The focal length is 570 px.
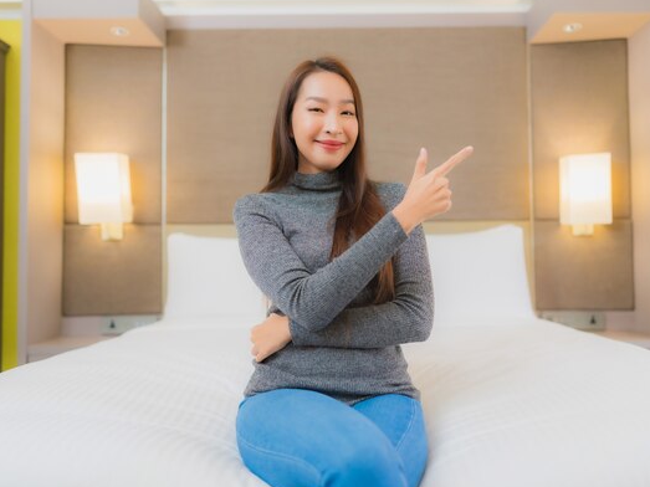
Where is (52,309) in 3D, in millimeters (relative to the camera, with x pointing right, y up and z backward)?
(-1303, -319, -2762)

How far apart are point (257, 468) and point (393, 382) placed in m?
0.33

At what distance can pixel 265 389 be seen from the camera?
45.7 inches

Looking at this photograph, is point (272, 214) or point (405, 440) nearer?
point (405, 440)

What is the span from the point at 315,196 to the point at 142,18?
1.70 metres

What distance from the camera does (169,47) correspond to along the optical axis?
9.45 ft

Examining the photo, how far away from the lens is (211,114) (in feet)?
9.47

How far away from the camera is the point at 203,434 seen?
1.18 meters

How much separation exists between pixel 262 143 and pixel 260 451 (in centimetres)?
210

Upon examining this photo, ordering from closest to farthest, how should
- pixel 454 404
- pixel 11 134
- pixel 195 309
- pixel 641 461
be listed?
pixel 641 461 → pixel 454 404 → pixel 195 309 → pixel 11 134

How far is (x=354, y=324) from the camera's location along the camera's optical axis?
115 centimetres

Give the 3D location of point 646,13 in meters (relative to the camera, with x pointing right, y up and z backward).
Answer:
(1.47, 1.06, -2.53)

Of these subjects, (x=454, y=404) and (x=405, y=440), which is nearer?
(x=405, y=440)

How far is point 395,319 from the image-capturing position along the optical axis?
117 cm

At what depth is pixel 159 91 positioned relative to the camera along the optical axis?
2885 millimetres

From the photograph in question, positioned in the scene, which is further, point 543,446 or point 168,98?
point 168,98

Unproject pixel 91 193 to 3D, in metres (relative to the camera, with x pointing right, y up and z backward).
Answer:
(-1.09, 0.24, -2.69)

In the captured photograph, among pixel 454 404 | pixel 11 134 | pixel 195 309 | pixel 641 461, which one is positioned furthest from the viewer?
pixel 11 134

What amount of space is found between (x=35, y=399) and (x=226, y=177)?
175cm

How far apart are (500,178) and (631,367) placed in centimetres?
155

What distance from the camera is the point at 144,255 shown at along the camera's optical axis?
9.42ft

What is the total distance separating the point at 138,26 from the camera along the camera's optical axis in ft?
8.65

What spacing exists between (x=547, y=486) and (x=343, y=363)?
0.43 m
